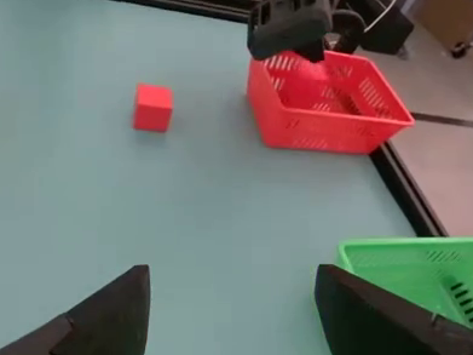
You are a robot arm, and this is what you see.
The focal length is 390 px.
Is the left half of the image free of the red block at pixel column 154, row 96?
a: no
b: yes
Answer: a
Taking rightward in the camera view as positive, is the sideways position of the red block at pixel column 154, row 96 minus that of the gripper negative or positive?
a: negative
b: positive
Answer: a
